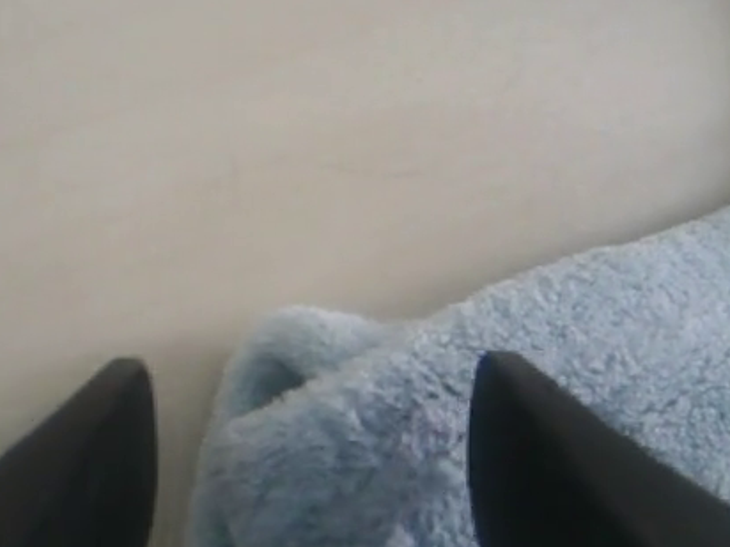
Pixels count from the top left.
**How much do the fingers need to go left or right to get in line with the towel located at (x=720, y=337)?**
I'd say 6.7 centimetres to the right.

